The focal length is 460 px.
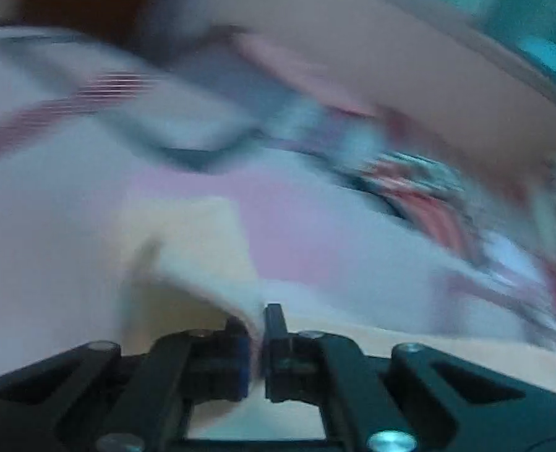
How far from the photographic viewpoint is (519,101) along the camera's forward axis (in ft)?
5.314

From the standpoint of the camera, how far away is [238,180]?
0.361 metres

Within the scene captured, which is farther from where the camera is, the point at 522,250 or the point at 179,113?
the point at 522,250

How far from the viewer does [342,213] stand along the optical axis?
41.2cm

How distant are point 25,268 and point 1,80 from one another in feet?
0.626

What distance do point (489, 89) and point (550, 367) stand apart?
60.90 inches

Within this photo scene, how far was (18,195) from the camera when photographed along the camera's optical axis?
237mm

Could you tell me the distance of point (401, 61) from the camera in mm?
1664

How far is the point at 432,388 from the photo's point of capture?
0.257 ft

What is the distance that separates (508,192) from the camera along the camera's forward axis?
160.8 cm

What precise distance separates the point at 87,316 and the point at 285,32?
1696 mm

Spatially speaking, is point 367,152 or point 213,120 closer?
point 213,120

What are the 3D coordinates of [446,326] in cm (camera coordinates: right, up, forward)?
(13.8, -8.3, 35.3)

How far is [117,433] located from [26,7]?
7.860 feet

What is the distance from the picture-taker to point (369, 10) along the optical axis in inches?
62.72

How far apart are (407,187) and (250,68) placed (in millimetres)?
796

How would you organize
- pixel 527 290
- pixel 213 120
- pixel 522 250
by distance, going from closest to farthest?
1. pixel 213 120
2. pixel 527 290
3. pixel 522 250

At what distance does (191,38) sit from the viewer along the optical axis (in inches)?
66.06

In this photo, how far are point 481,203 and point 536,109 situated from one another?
596mm

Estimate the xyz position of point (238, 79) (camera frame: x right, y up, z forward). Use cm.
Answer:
(-11.6, 43.5, 131.7)

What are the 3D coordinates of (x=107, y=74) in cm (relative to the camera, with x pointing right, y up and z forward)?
(-15.5, 13.8, 38.4)

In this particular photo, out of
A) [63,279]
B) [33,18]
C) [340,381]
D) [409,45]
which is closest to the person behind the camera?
[340,381]

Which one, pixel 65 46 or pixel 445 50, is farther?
pixel 445 50
